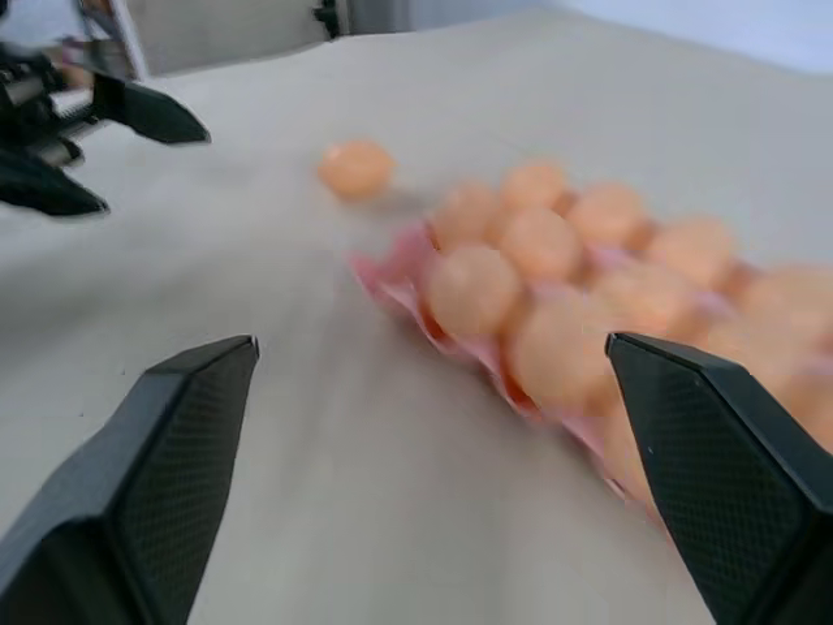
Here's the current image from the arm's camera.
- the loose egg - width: 5.0 centimetres
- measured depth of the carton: 24.7 centimetres
